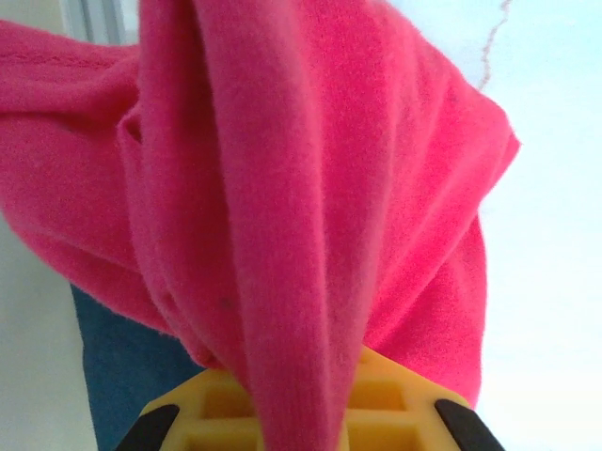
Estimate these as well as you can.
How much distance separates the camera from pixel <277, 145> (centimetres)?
Approximately 5.3 cm
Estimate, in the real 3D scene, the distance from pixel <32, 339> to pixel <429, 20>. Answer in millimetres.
Approximately 271 mm
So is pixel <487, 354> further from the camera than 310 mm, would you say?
Nope
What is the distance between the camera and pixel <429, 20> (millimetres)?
Approximately 177 mm
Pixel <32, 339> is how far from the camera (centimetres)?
Approximately 20.7 cm
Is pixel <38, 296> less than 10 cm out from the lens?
Nope
